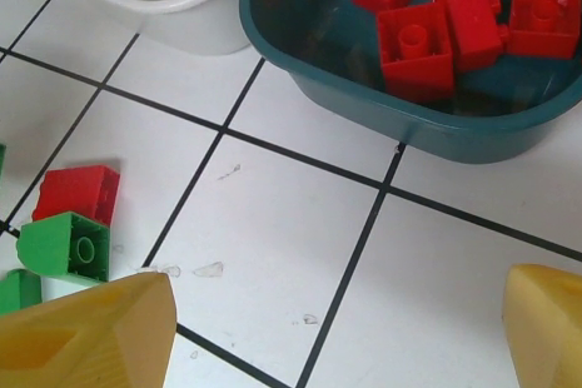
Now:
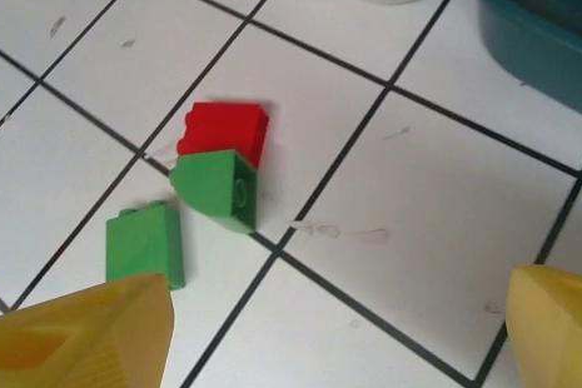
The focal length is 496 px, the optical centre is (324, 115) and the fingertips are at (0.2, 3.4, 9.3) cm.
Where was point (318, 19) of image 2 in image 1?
[162, 77]
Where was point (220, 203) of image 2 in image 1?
[58, 263]
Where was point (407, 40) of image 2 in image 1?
[238, 85]
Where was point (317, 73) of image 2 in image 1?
[161, 127]
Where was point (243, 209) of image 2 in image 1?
[90, 265]
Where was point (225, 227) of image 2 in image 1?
[77, 283]
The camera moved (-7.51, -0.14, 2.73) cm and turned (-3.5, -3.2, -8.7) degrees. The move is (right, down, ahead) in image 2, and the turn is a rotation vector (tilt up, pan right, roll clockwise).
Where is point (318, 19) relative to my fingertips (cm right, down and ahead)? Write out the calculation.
Match in image 1: (162, 77)
Lens distortion: small
With the camera's turn undone = (162, 77) rotated by (3.5, 3.2, 8.7) degrees = (201, 25)
Disparity in x = 201 - 318 = -117 px
Pixels from centre = 201 - 324 = -123 px
Depth = (focal length * move right - pixels from centre * move ahead) / disparity = (496 * (-7.51) - (-123) * 2.73) / (-117) = (-3724.96 - (-335.79)) / (-117) = -3389.17 / (-117) = 29.0 cm
Right of the camera = (x - centre x) * depth / focal length = (318 - 324) * 29.0 / 496 = -0.4 cm
Down from the camera = (y - centre y) * depth / focal length = (19 - 115) * 29.0 / 496 = -5.6 cm
From the fingertips = (right, down, depth) - fingertips = (-0.4, -5.6, 29.0) - (0.2, 3.4, 9.3) = (-0.6, -9.0, 19.7) cm
Between the fingers? no
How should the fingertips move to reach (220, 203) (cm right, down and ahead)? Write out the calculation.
Match in image 1: (58, 263)
Lens distortion: small
With the camera's turn undone = (58, 263) rotated by (3.5, 3.2, 8.7) degrees = (80, 189)
Disparity in x = 80 - 220 = -140 px
Pixels from centre = 80 - 324 = -244 px
Depth = (focal length * move right - pixels from centre * move ahead) / disparity = (496 * (-7.51) - (-244) * 2.73) / (-140) = (-3724.96 - (-666.12)) / (-140) = -3058.84 / (-140) = 21.8 cm
Right of the camera = (x - centre x) * depth / focal length = (220 - 324) * 21.8 / 496 = -4.6 cm
Down from the camera = (y - centre y) * depth / focal length = (203 - 115) * 21.8 / 496 = 3.9 cm
From the fingertips = (right, down, depth) - fingertips = (-4.6, 3.9, 21.8) - (0.2, 3.4, 9.3) = (-4.8, 0.5, 12.5) cm
Between the fingers? no
